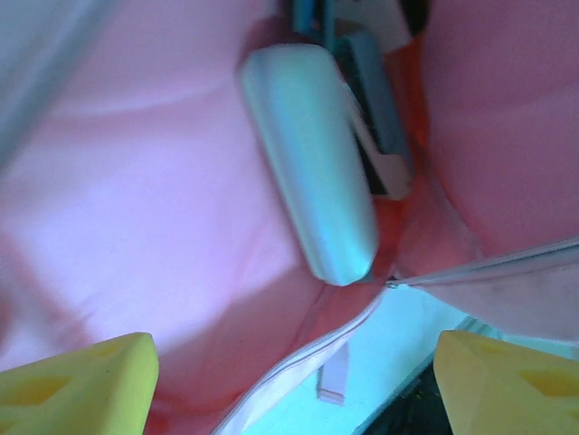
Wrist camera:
**Question:** Compared with the spot at pixel (556, 276), is the spot at pixel (71, 173) farther from the camera? (Y/N)
**Answer:** Y.

**Question:** What's the distance to the spot at pixel (430, 348) from the camera position (mm)? Roughly is fine.
**Answer:** 521

**Question:** Nearer to camera: the spot at pixel (542, 270), or the spot at pixel (89, 231)?
**Answer:** spot at pixel (542, 270)

